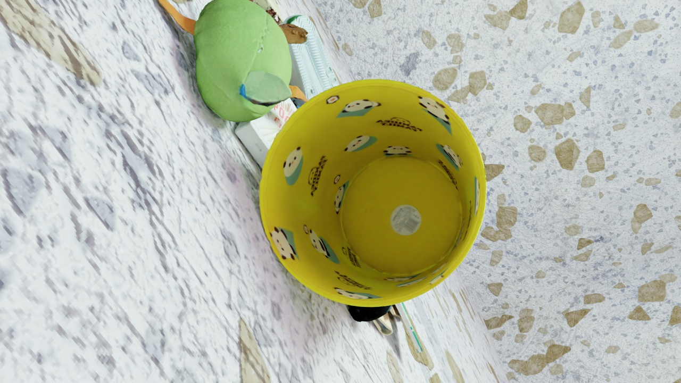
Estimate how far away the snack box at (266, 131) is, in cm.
63.6
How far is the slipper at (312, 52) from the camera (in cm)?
89.1
